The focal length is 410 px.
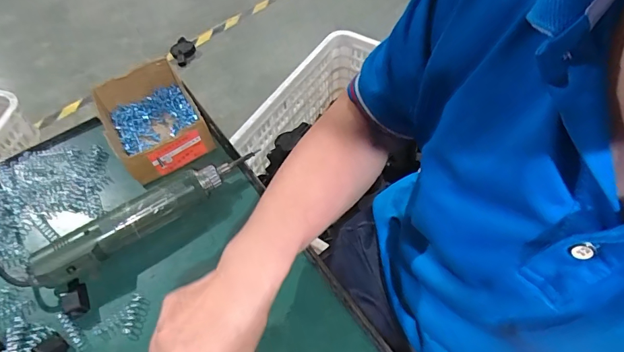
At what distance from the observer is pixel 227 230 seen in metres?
0.450

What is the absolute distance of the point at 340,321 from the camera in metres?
0.391

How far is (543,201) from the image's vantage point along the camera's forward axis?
233 millimetres

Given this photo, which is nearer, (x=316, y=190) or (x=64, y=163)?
(x=316, y=190)

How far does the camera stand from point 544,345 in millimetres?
268

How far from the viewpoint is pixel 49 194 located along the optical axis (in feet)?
1.580

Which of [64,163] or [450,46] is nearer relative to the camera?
[450,46]

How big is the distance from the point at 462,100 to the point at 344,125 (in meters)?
0.136

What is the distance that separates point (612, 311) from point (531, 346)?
73 mm

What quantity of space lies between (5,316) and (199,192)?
0.740 ft

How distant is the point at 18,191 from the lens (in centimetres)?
48.2

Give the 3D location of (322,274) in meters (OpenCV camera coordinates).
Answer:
(0.010, 0.100, 0.417)

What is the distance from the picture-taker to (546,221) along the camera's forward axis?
0.234m

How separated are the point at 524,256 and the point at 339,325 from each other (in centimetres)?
19.4

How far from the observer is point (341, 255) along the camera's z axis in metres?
0.531

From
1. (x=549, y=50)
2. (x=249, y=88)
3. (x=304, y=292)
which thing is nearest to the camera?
(x=549, y=50)

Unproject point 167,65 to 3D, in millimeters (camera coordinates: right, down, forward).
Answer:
(-188, -144, 532)

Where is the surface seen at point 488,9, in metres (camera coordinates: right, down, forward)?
(0.106, -0.100, 0.251)

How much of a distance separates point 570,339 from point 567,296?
0.099 ft

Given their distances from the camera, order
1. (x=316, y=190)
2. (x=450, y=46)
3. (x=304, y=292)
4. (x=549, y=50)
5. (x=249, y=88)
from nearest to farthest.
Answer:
1. (x=549, y=50)
2. (x=450, y=46)
3. (x=316, y=190)
4. (x=304, y=292)
5. (x=249, y=88)

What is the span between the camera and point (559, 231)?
0.229 meters

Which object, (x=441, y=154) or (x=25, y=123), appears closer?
(x=441, y=154)

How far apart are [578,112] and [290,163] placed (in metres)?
0.245
